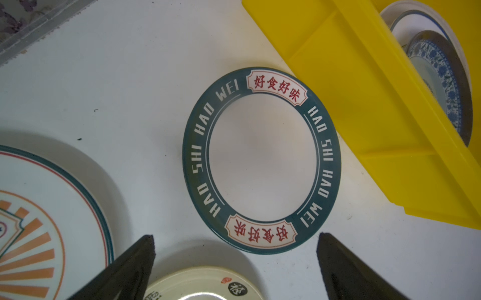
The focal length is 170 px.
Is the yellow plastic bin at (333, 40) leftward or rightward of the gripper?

Right.

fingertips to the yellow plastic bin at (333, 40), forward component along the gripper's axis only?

Roughly 11.9 cm.

